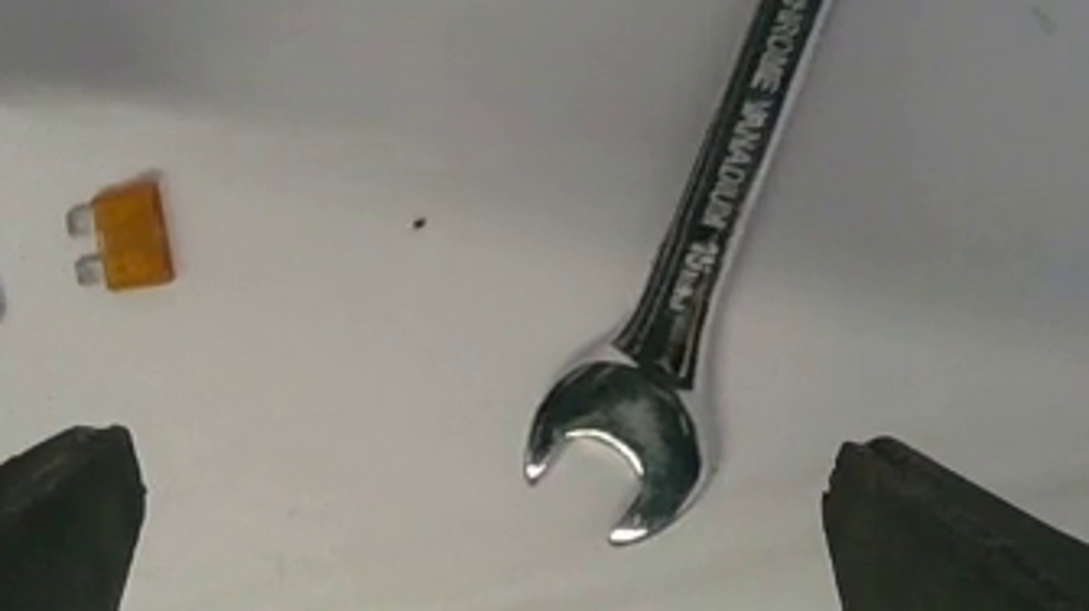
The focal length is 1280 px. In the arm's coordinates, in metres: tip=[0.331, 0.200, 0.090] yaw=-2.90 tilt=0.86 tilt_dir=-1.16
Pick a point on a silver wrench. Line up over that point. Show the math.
Silver wrench: at (762, 79)
Going straight down, the gripper lands at: (559, 396)
Error right in the image ≈ 0.034 m
Error up in the image ≈ 0.055 m
Image right, in the arm's axes = (cos(yaw), sin(yaw)) = (cos(-2.90), sin(-2.90)) = (-0.971, -0.239)
Image up, in the arm's axes = (-sin(yaw), cos(yaw)) = (0.239, -0.971)
Move = error right × image right + error up × image up = 0.034 × (-0.971, -0.239) + 0.055 × (0.239, -0.971) = (-0.020, -0.062) m
Target = tip + move = (0.331, 0.200) + (-0.020, -0.062) = (0.311, 0.138) m
Length of the move = √((-0.020)² + (-0.062)²) = 0.065 m
Lined up before the move (within 0.02 m)? 0.065 ≥ 0.02, so no
